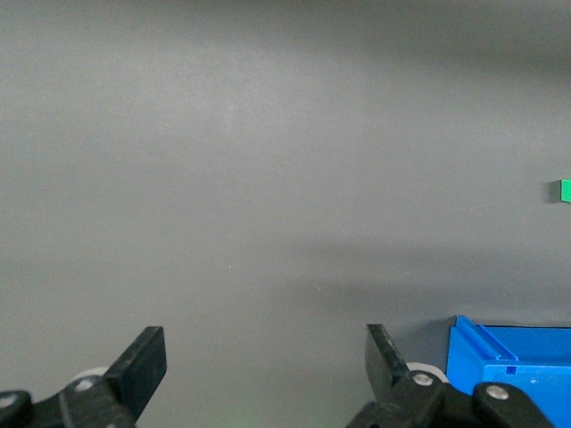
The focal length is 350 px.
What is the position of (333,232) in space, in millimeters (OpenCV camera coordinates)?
(76, 25, 589)

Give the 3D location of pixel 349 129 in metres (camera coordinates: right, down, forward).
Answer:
(0.098, -0.141, 0.555)

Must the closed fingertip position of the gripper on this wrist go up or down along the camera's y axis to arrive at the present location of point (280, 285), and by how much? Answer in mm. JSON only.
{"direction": "down", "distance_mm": 58}

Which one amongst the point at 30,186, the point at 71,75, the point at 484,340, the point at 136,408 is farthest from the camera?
the point at 30,186

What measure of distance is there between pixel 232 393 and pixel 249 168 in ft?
1.404

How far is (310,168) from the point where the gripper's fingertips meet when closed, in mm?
433

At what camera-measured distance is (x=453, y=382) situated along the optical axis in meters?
0.582

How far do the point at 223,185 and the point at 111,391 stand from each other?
1.611ft

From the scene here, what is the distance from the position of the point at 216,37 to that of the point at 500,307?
2.160 feet

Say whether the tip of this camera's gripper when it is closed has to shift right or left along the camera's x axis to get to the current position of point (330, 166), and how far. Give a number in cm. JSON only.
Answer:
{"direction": "right", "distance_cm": 8.0}

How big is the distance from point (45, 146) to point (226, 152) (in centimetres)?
30.7

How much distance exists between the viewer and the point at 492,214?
57.3 cm

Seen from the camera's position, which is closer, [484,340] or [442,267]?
[484,340]

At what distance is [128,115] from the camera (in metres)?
0.563

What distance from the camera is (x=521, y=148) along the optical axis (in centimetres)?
55.1

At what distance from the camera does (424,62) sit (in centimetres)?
53.1

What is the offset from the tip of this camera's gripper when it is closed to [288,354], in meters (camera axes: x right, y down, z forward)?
(0.011, 0.190, 0.473)

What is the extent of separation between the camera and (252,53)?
53.7 cm

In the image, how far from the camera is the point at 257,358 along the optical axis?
641 mm

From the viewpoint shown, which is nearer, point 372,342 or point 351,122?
point 372,342

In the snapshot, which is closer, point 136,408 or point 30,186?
point 136,408

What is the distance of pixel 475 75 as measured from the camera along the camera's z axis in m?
0.532

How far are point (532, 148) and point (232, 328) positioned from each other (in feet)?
1.939

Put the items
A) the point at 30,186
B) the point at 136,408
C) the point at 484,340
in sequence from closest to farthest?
the point at 136,408 < the point at 484,340 < the point at 30,186

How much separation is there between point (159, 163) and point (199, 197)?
8.7cm

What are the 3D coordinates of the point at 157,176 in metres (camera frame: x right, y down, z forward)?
(-0.220, -0.069, 0.581)

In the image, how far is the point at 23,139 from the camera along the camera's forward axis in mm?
577
